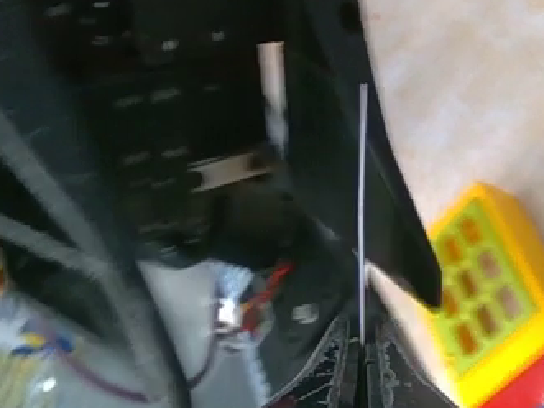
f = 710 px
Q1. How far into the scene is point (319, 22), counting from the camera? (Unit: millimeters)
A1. Roughly 187 mm.

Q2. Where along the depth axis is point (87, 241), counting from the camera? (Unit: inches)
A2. Roughly 6.5 in.

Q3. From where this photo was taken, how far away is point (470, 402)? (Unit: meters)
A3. Roughly 0.312 m.

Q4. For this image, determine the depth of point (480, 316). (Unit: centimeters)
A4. Roughly 31.8 cm.

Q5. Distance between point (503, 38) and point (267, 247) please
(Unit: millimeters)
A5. Roughly 229 mm.

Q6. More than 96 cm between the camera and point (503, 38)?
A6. No.

